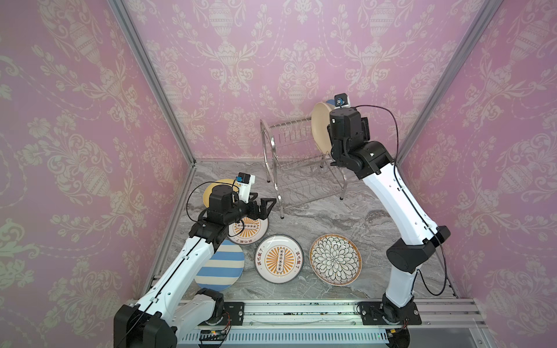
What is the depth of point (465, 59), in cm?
80.8
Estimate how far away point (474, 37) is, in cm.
75.4
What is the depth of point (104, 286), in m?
0.674
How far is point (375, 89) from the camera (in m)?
0.946
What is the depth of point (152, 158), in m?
0.922
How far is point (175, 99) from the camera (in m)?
0.988
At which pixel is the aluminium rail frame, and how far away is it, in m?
(260, 322), 0.743 m
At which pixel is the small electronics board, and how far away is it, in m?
(205, 334), 0.746 m
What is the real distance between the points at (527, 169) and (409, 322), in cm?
59.1
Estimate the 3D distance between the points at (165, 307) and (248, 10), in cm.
88.9
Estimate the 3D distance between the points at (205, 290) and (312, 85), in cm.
88.3
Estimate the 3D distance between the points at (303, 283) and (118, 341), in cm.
57.8
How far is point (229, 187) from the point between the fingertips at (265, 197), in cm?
18.6
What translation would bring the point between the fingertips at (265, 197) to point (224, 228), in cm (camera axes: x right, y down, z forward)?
-9.5, 6.9, -19.5
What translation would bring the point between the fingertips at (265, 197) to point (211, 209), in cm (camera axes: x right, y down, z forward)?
-13.2, 1.7, -18.6
